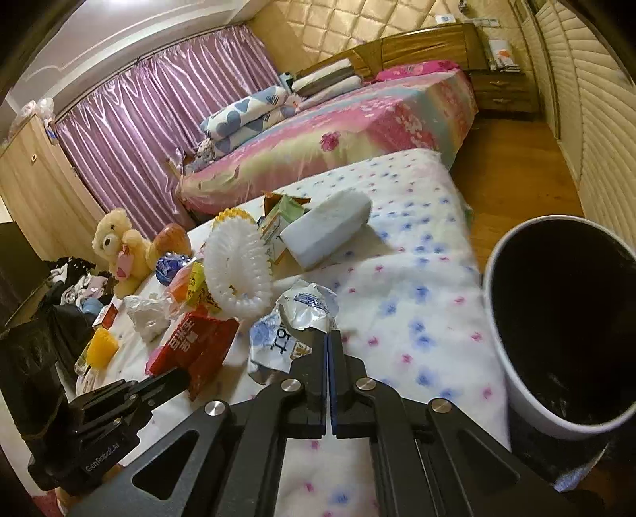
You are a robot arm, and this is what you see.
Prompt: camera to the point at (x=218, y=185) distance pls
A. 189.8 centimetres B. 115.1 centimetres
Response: B.

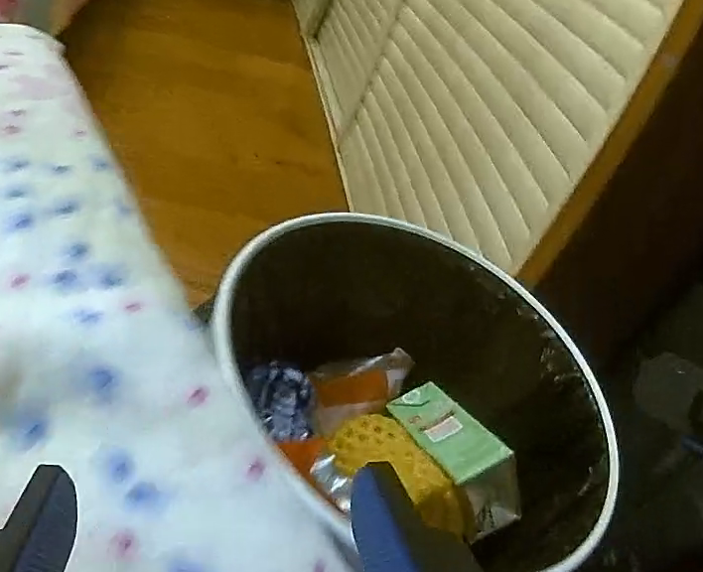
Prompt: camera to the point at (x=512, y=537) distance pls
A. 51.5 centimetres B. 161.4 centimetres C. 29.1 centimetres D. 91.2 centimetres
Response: C.

